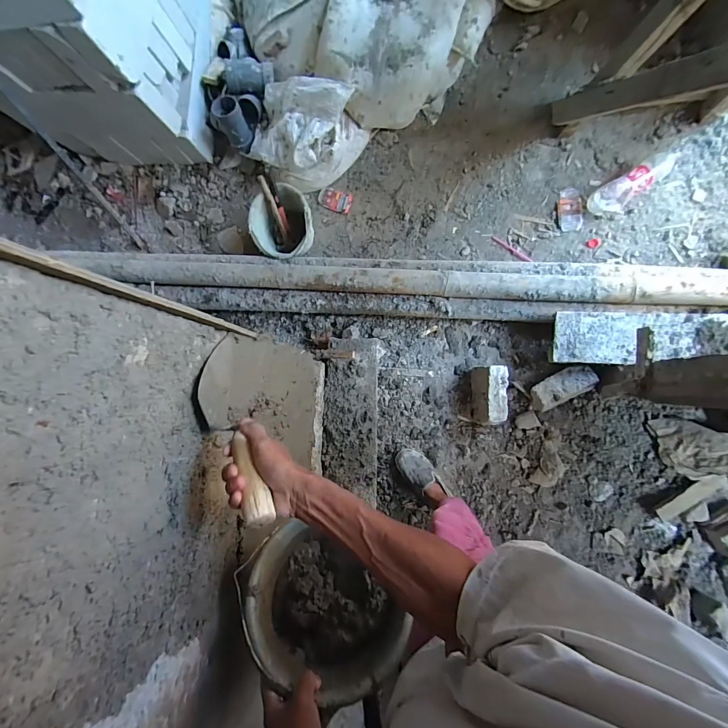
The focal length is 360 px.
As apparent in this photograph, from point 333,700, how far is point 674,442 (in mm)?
1350

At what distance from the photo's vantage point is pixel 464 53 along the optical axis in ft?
4.005

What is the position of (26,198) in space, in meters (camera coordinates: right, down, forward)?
(-1.449, -0.712, 1.539)

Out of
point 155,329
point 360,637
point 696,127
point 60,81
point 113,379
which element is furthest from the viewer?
point 696,127

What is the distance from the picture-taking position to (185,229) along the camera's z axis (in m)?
1.495

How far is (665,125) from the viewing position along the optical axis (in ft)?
4.277

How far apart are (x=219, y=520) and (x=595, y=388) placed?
3.953 ft

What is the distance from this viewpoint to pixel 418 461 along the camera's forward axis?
1.273m

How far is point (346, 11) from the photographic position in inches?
46.38

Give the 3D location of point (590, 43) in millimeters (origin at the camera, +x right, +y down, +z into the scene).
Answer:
(824, -1165, 1302)

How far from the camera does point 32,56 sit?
99.6cm

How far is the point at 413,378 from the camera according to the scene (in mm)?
1327

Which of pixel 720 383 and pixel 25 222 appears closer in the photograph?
pixel 720 383

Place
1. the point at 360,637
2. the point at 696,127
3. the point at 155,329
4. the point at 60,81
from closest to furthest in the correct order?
the point at 155,329, the point at 360,637, the point at 60,81, the point at 696,127

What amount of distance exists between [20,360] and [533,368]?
1.327 metres

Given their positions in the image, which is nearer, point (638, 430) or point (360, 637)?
point (360, 637)

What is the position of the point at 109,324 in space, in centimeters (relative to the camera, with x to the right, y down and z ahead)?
(-24.8, -3.8, 35.0)

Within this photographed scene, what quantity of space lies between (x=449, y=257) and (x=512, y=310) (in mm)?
322

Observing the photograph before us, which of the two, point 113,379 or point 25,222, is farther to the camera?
point 25,222

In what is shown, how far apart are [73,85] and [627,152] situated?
1871 mm

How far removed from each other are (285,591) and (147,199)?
160.5 cm

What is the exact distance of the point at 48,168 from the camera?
1529 mm

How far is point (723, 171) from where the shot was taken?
4.240 feet
